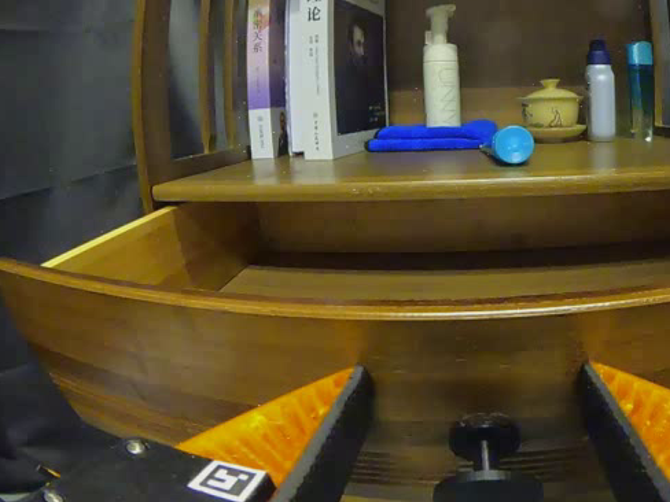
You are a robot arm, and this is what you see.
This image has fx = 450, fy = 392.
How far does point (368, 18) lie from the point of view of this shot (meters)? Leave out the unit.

0.459

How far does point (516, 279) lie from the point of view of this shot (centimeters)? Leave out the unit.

37.1

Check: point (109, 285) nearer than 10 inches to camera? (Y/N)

Y

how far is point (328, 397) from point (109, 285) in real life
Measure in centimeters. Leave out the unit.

10.7

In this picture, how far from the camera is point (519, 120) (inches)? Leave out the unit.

21.6

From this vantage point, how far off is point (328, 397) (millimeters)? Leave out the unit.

141

